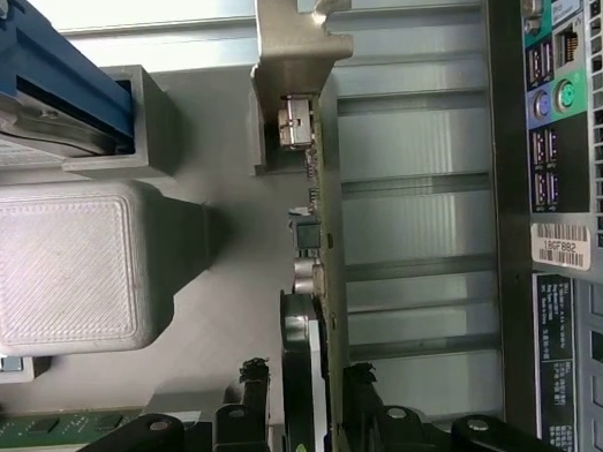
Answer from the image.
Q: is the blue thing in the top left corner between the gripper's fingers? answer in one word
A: no
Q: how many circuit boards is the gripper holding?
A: just one
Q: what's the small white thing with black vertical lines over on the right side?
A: a barcode sticker
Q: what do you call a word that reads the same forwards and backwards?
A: a word that reads the same both ways is called a palindrome.
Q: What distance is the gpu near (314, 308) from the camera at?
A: It's roughly 5.7 in from the lens.
